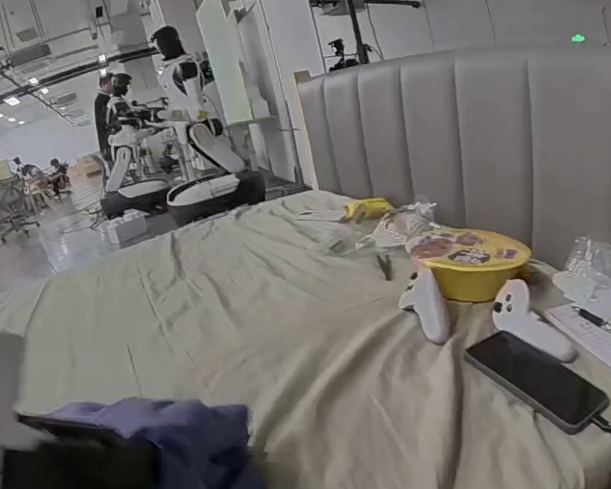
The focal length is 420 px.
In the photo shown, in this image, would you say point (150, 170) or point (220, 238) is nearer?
point (220, 238)

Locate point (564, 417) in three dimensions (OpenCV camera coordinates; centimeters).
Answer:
(25.7, 13.8, 34.3)

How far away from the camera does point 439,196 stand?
880 mm

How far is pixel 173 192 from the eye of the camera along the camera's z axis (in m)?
3.226

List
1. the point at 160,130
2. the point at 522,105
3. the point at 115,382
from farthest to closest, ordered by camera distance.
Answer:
the point at 160,130 > the point at 522,105 > the point at 115,382

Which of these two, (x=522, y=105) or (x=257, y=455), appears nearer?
(x=257, y=455)

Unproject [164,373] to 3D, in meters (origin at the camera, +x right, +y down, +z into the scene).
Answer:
(-0.177, 0.160, 0.494)

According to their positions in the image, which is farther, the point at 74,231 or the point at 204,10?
the point at 74,231

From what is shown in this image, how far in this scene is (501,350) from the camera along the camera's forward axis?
456 millimetres

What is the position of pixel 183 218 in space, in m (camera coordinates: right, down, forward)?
(-0.879, -0.215, 3.065)

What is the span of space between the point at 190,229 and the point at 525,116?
2.947 ft

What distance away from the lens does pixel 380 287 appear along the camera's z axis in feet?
2.177

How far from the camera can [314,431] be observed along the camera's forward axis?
1.224ft

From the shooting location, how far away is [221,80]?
4115mm

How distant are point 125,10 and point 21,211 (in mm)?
4212

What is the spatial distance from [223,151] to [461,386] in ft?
9.733

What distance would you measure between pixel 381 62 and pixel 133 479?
97.3 centimetres

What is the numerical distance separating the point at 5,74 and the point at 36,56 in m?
0.662

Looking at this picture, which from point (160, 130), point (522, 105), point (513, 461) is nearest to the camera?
point (513, 461)

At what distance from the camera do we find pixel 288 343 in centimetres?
53.3

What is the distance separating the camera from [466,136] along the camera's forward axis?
2.526ft

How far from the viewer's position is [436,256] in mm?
606

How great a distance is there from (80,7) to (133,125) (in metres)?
5.821
